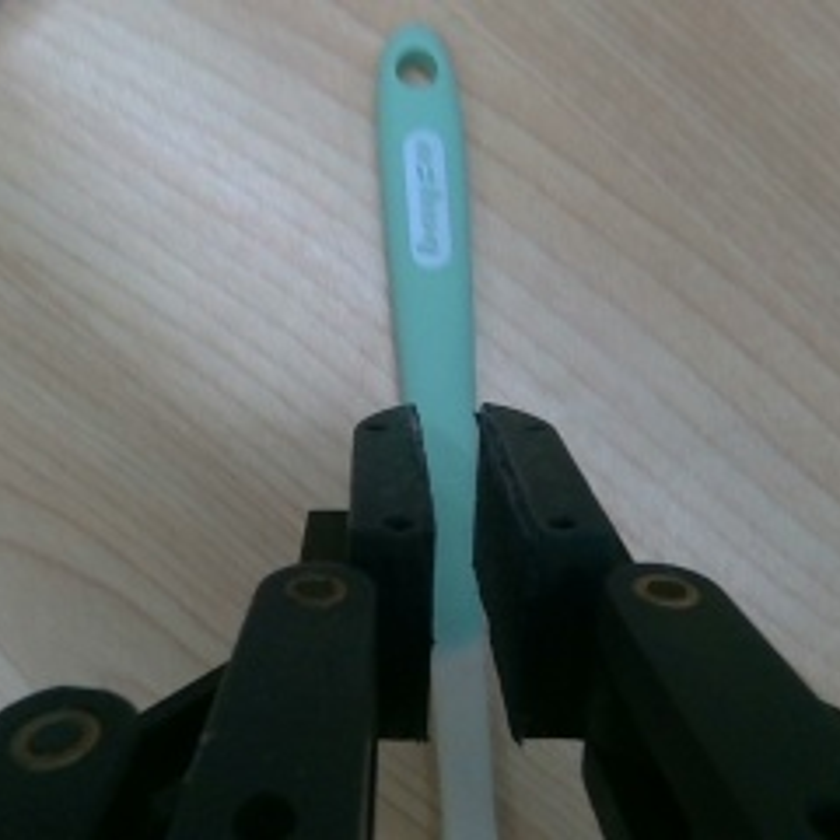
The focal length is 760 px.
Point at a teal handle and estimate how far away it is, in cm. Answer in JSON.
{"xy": [425, 159], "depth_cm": 13.4}
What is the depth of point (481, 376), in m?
0.139
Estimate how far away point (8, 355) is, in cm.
13.7
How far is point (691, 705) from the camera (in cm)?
5.6
